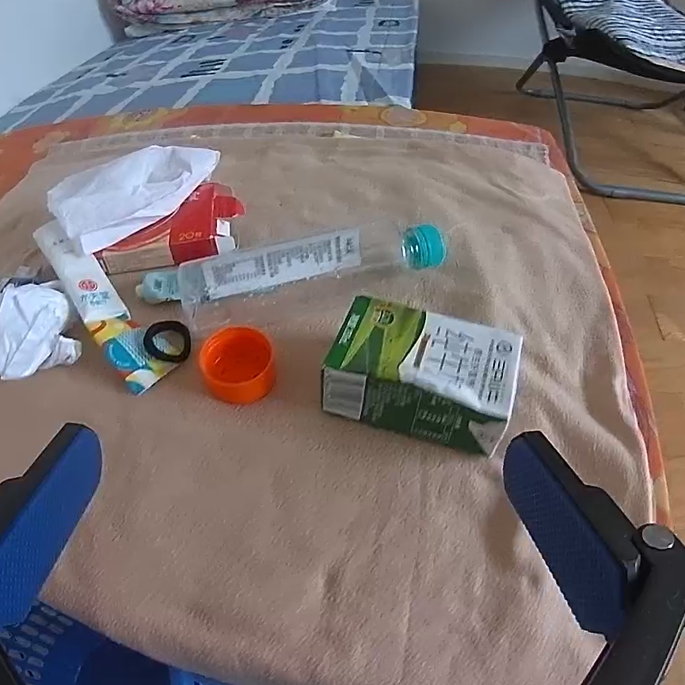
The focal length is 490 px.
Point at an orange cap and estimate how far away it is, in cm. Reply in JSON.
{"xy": [237, 366], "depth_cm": 31.2}
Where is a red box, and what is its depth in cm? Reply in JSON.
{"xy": [184, 231], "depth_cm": 39.7}
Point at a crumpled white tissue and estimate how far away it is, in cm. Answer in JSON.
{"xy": [28, 332], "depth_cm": 29.6}
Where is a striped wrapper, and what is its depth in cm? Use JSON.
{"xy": [129, 354], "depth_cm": 31.6}
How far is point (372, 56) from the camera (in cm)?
88.9
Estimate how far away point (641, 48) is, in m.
0.767
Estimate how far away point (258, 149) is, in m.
0.538
